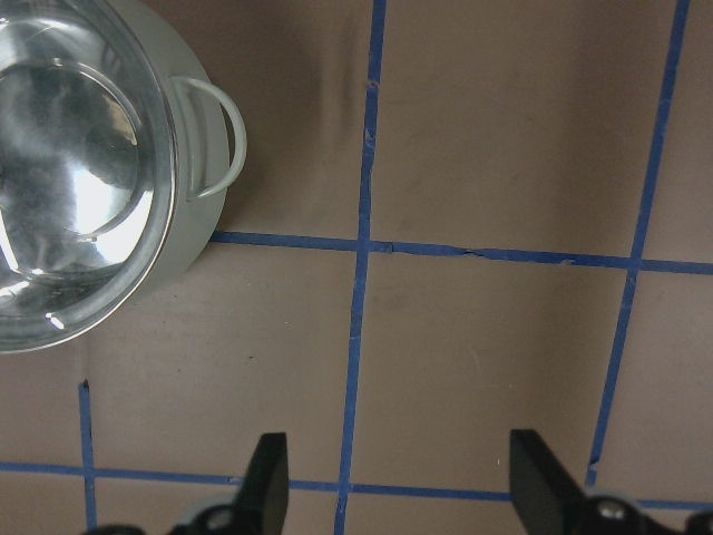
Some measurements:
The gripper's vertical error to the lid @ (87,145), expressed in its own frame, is 12.0 cm up.
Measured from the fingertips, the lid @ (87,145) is 32.1 cm away.
